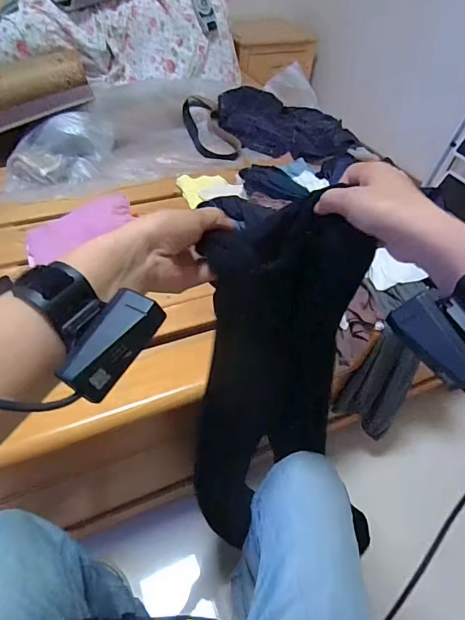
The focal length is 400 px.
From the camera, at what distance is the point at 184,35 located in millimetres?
1470

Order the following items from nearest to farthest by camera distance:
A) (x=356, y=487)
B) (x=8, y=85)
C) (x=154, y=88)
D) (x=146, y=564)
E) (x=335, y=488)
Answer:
(x=335, y=488), (x=146, y=564), (x=356, y=487), (x=8, y=85), (x=154, y=88)

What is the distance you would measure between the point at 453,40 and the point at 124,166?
1663mm

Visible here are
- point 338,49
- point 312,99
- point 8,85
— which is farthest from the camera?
point 338,49

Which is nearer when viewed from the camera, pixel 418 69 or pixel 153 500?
pixel 153 500

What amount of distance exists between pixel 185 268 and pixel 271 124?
4.164ft

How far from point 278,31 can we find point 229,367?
238.0 cm

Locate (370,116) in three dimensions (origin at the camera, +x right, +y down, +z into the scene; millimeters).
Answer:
(803, -1129, 2338)

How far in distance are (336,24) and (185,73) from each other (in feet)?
4.298

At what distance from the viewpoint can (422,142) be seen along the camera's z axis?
2.107 meters

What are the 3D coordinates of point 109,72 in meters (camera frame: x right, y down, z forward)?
(-0.437, -0.843, 1.427)

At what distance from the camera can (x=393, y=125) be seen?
7.292ft

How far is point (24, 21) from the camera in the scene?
4.062 ft

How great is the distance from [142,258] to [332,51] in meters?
2.643

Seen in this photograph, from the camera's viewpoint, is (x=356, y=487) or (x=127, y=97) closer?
(x=356, y=487)

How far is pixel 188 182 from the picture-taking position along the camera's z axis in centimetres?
122.4

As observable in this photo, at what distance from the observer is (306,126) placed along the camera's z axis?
4.604 ft

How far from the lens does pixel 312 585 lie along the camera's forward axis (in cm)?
46.6

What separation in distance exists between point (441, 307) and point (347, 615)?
384 millimetres

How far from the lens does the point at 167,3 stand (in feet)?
4.658

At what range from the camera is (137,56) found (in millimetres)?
1447

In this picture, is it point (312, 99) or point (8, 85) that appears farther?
point (312, 99)

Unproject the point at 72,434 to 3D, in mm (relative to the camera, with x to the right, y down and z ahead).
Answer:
(-233, 181, 586)
